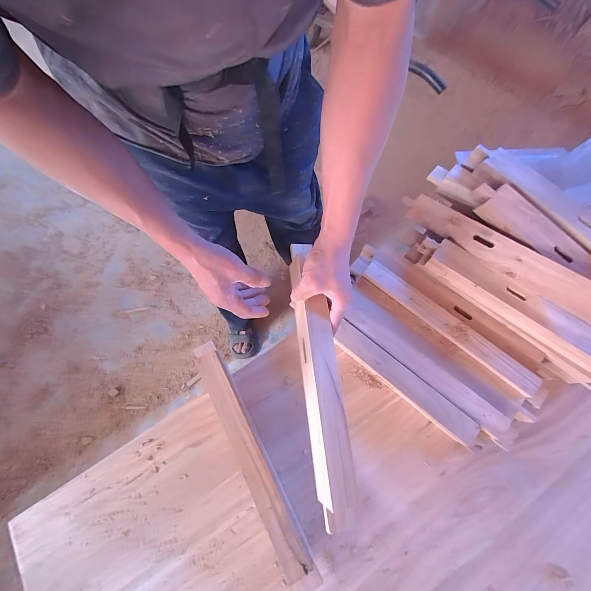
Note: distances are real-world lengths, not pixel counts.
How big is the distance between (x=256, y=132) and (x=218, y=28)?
8.92 inches

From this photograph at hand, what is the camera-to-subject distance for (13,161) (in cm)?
143.0

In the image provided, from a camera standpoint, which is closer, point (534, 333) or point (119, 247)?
point (534, 333)

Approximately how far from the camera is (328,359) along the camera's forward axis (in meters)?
0.392

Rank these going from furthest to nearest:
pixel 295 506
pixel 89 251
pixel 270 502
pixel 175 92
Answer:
pixel 89 251 > pixel 295 506 > pixel 270 502 > pixel 175 92

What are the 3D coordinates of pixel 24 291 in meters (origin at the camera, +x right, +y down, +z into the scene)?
(-1.208, -0.016, 1.239)

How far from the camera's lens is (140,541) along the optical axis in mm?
437

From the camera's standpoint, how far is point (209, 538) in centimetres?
43.7

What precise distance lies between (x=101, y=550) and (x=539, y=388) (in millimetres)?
760

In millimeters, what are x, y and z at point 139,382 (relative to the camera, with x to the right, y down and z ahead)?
(-618, 345, 1105)

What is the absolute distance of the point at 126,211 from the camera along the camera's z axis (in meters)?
0.338

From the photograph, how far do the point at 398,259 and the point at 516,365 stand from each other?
27.5cm

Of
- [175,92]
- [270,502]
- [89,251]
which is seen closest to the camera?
[175,92]

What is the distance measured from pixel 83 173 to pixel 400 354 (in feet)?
1.676

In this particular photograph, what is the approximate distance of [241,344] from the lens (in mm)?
1088

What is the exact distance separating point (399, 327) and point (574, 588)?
0.447 metres

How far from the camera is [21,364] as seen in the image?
1110 mm

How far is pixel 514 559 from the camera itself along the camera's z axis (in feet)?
1.396

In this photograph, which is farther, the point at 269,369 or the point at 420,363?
the point at 269,369

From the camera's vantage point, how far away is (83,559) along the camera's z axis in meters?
0.431

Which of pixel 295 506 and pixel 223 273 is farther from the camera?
pixel 295 506

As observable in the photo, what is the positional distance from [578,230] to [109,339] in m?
1.471

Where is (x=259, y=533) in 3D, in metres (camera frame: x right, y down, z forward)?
(-0.057, 0.373, 0.437)
